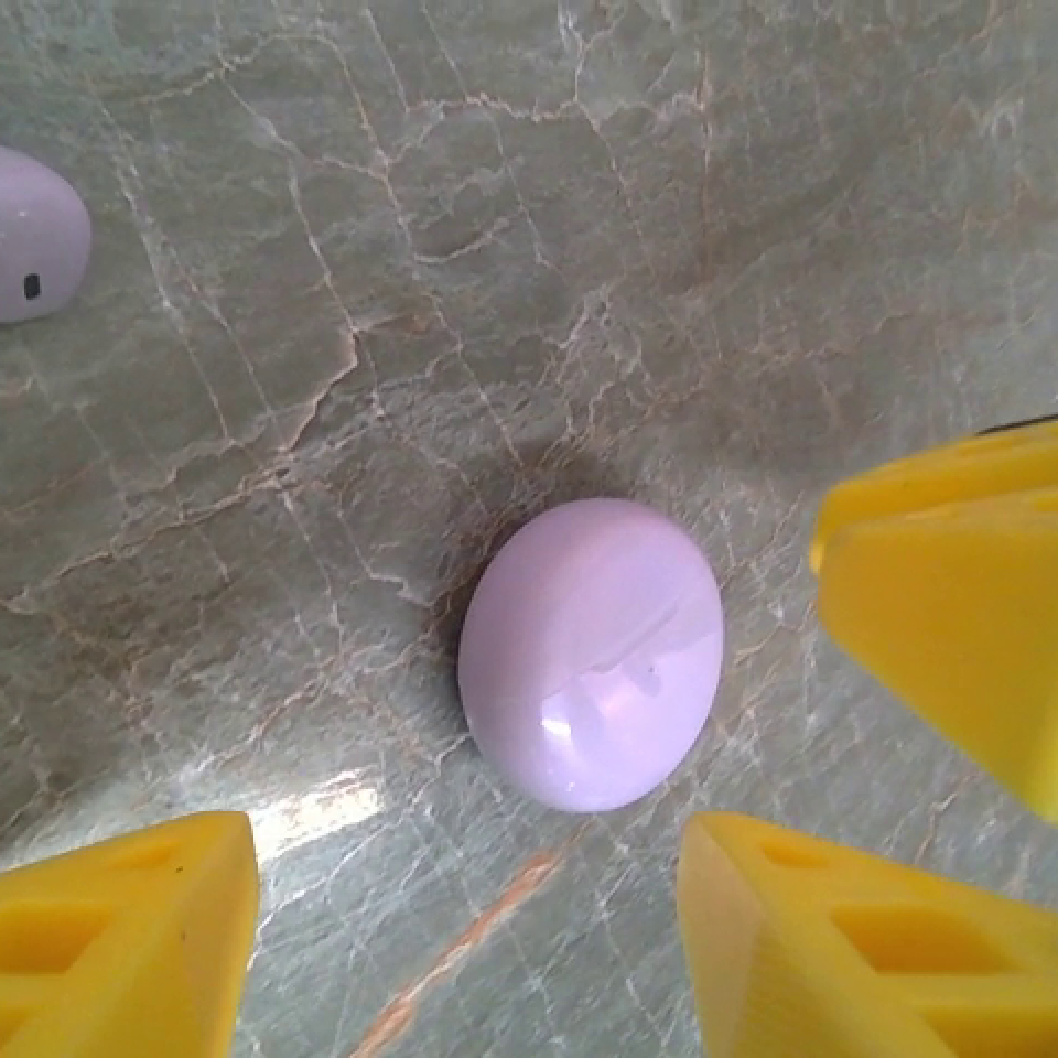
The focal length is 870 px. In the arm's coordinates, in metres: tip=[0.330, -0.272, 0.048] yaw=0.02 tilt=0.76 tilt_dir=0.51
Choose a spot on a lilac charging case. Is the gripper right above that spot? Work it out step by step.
Lilac charging case: at (591, 653)
Where the gripper would land: (304, 758)
Offset right in the image ≈ 0.034 m
Offset up in the image ≈ 0.013 m
Image right, in the arm's axes = (cos(yaw), sin(yaw)) = (cos(0.02), sin(0.02)) = (1.000, 0.020)
Image up, in the arm's axes = (-sin(yaw), cos(yaw)) = (-0.020, 1.000)
Move = offset right × image right + offset up × image up = 0.034 × (1.000, 0.020) + 0.013 × (-0.020, 1.000) = (0.034, 0.014) m
Goal = tip + move = (0.330, -0.272) + (0.034, 0.014) = (0.364, -0.258) m
Distance to move = √(0.034² + 0.014²) = 0.037 m
Lined up (within 0.02 m)? 0.037 ≥ 0.02, so no
